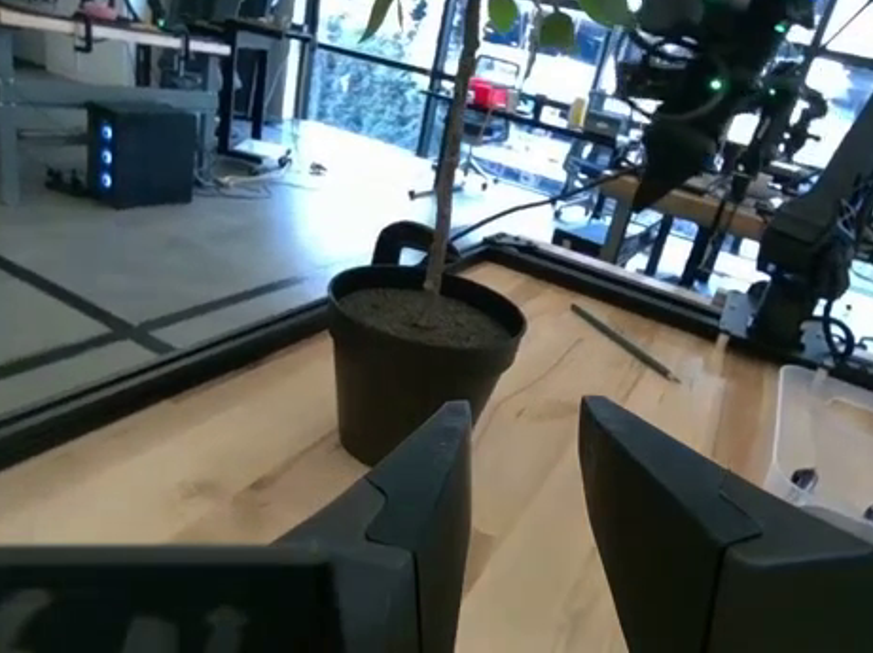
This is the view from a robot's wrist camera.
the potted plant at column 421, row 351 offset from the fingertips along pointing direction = 199 mm
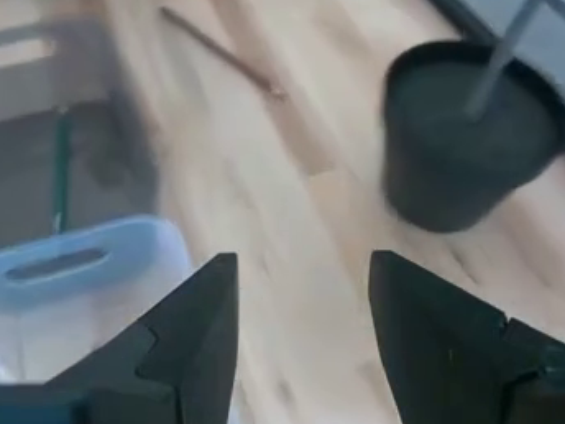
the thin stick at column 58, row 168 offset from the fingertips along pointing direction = 299 mm
